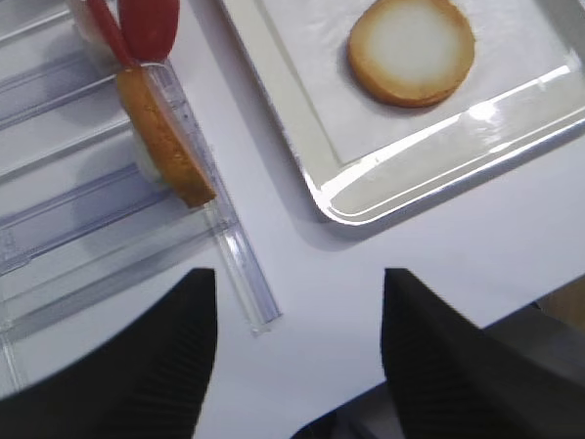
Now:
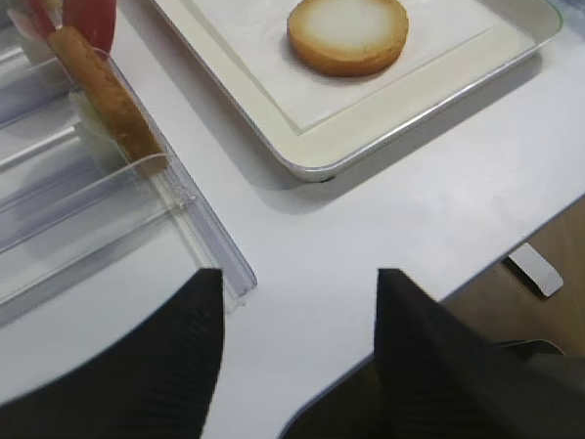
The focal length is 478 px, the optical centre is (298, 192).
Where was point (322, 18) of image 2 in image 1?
[385, 35]
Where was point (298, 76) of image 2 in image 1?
[350, 97]
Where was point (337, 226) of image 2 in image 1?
[361, 270]
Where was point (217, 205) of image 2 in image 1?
[256, 230]
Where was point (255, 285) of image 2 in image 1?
[281, 314]
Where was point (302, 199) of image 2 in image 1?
[334, 238]
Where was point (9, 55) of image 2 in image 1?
[56, 17]
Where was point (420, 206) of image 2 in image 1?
[439, 264]
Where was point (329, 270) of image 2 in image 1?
[347, 312]
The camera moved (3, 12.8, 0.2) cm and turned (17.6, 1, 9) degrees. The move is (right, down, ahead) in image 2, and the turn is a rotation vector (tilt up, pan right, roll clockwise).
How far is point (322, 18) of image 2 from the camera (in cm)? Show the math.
In image 1: (385, 35)
Lens distortion: small
With the camera's turn undone = (385, 35) rotated by (-17.6, -1, -9) degrees = (359, 177)
Shift in y = 177 − 18 = 159 px
Pixels from centre = 177 − 192 = -15 px
Depth = (focal length × move down − pixels from centre × move ahead) / shift = (478 × 12.8 − (-15) × 0.2) / 159 = (6118.4 − (-3)) / 159 = 6121.4 / 159 = 38.5 cm
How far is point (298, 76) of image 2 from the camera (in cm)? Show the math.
In image 1: (350, 97)
Lens distortion: small
With the camera's turn undone = (350, 97) rotated by (-17.6, -1, -9) degrees = (337, 239)
Shift in y = 239 − 76 = 163 px
Pixels from centre = 239 − 192 = 47 px
Depth = (focal length × move down − pixels from centre × move ahead) / shift = (478 × 12.8 − 47 × 0.2) / 163 = (6118.4 − 9.4) / 163 = 6109 / 163 = 37.5 cm
